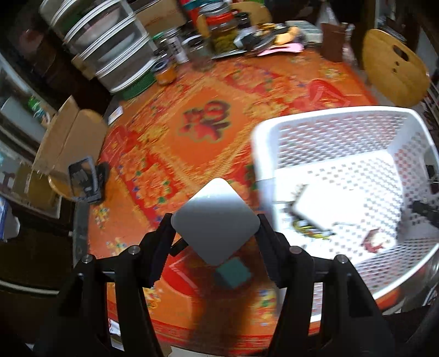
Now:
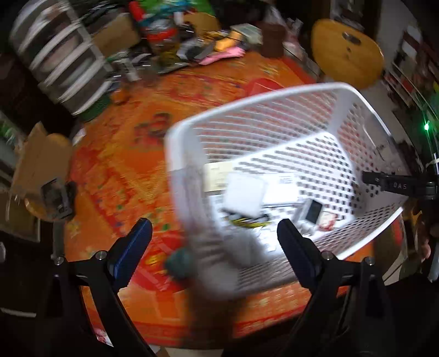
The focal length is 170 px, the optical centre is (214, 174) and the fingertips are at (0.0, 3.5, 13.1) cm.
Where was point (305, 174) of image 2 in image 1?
[365, 193]
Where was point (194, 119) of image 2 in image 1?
[281, 121]
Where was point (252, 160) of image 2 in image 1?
[320, 170]
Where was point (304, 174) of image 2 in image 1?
[365, 193]
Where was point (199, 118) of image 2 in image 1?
[286, 120]
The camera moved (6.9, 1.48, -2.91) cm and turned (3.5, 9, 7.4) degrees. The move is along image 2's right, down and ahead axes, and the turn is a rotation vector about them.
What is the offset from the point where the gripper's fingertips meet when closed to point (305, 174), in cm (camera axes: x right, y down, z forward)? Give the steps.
Same point in image 1: (365, 193)
Lens distortion: too large to triangulate
Estimated depth: about 27.2 cm
Right of the camera: about 16.2 cm
Down from the camera: about 0.1 cm
Offset = (right, down, depth) - fingertips = (16.2, 0.1, 27.2) - (0.0, 3.5, 13.1) = (16.2, -3.4, 14.1) cm
Would closing now pinch that exact spot? no
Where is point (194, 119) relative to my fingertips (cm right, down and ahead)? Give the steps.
Same point in image 1: (281, 121)
Lens distortion: too large to triangulate
Estimated depth: about 22.0 cm
Right of the camera: about -2.8 cm
Down from the camera: about -7.4 cm
Offset = (right, down, depth) - fingertips = (-2.8, -7.4, 22.0) - (0.0, 3.5, 13.1) = (-2.8, -10.9, 8.9) cm
Would closing now pinch that exact spot? no
